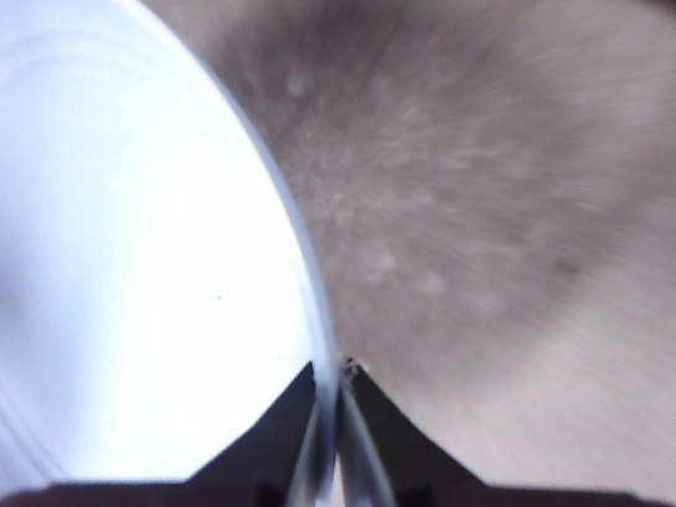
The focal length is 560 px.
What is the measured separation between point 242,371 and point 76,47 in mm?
102

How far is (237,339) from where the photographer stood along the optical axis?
0.539ft

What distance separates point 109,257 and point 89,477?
7.8 centimetres

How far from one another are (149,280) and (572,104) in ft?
0.578

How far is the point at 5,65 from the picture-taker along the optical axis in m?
0.167

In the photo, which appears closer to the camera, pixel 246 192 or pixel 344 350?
pixel 246 192

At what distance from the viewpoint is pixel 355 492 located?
100 millimetres

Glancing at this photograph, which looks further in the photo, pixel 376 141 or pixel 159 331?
pixel 376 141

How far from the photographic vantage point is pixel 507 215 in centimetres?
23.8

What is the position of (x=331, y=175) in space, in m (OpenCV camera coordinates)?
(-0.003, -0.036, 0.259)

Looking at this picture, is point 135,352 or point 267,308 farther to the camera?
point 135,352

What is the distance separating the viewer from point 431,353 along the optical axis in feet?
0.824

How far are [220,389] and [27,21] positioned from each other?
0.118 metres

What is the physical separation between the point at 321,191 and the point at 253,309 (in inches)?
4.47

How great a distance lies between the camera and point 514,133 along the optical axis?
23.5cm

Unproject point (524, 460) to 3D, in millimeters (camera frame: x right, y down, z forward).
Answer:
(81, 90, 242)

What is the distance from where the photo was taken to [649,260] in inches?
8.77

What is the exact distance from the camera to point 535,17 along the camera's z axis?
23.0 cm

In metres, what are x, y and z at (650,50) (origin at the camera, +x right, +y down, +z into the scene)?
(0.120, -0.078, 0.218)

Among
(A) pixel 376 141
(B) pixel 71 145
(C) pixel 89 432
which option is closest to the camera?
(B) pixel 71 145

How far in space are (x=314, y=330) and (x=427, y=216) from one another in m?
0.142

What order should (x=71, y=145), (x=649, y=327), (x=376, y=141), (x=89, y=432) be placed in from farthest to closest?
1. (x=376, y=141)
2. (x=649, y=327)
3. (x=89, y=432)
4. (x=71, y=145)

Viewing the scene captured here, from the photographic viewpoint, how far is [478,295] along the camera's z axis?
0.243 metres
